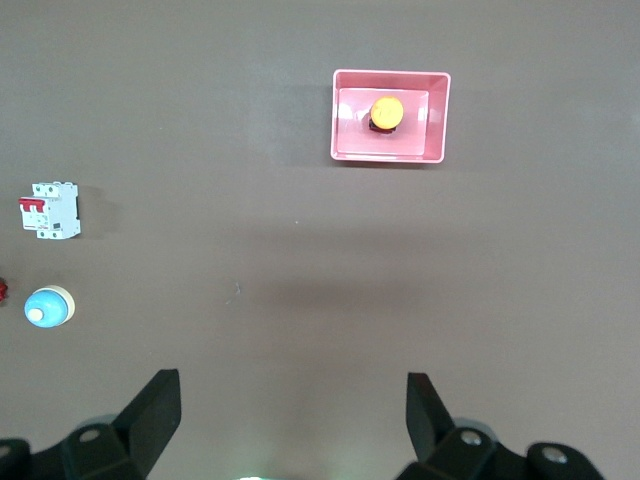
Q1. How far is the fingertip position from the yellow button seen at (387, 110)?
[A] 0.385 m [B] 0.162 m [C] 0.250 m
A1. A

